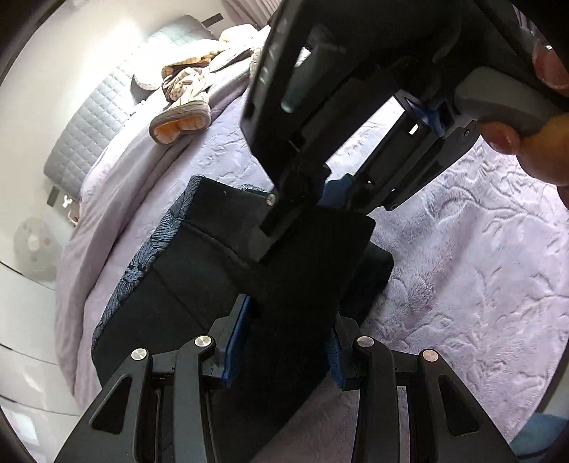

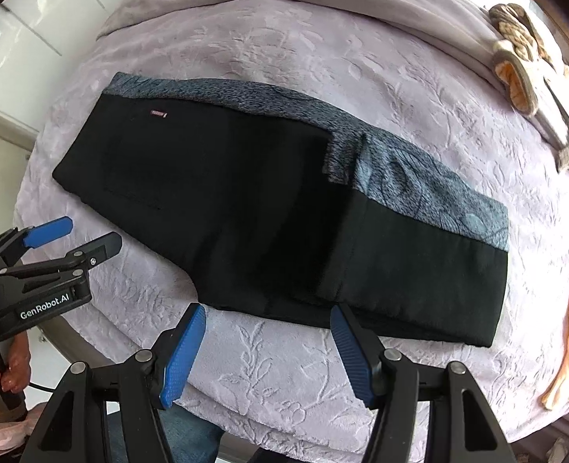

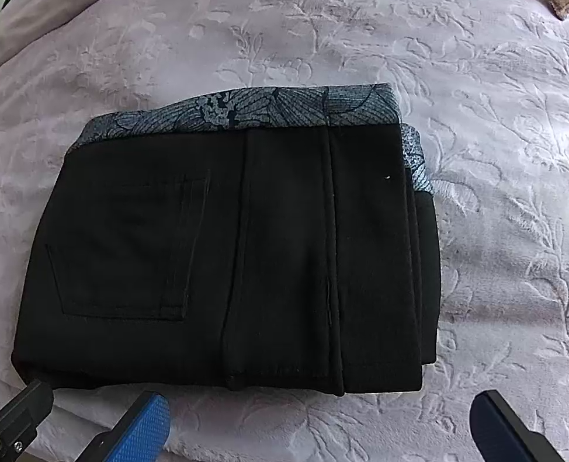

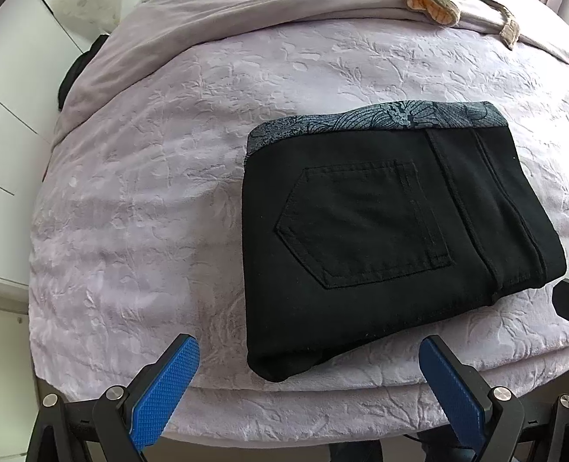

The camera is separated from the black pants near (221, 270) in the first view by 0.135 metres.
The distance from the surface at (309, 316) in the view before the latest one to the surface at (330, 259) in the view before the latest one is 0.034 metres.
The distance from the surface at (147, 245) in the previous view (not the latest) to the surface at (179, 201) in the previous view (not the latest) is 0.035 metres.
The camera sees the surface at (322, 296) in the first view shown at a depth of 0.099 metres.
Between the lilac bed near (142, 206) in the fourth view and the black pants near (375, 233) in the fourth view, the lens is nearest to the black pants.
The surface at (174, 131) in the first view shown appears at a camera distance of 0.320 metres.
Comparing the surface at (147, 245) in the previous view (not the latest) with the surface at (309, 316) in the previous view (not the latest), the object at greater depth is the surface at (147, 245) in the previous view (not the latest).
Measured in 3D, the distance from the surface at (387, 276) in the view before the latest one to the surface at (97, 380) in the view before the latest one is 0.200 metres.
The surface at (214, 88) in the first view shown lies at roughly 0.324 metres from the camera.
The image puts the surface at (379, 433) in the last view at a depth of 0.172 metres.
